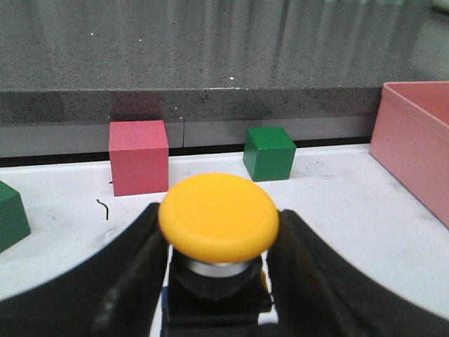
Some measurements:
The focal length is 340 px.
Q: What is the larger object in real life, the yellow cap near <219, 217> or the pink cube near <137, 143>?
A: the pink cube
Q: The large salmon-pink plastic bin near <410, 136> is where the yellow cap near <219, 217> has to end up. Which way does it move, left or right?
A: right
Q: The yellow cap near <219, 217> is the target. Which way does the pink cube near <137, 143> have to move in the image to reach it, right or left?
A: right
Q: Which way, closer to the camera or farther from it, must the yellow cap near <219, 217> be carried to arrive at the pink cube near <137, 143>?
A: farther
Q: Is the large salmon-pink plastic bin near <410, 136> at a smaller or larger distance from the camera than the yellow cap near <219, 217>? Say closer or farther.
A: farther
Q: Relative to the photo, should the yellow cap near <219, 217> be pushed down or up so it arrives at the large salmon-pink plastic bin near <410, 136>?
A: up
